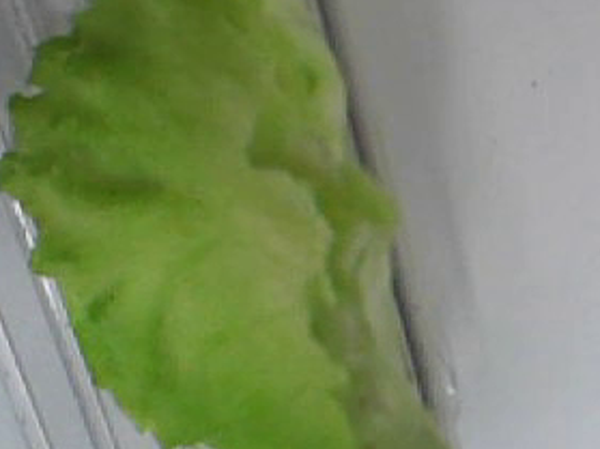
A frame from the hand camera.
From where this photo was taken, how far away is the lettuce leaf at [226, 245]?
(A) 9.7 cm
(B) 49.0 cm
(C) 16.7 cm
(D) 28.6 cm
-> C
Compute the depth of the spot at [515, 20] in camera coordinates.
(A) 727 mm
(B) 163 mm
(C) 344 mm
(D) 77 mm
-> B
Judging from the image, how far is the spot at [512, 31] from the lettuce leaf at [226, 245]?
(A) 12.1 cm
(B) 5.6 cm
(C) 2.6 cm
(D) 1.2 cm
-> B
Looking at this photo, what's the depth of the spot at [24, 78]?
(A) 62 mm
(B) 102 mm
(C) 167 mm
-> C
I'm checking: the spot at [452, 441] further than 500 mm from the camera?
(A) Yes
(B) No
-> B
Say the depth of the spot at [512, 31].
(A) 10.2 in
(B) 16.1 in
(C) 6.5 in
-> C
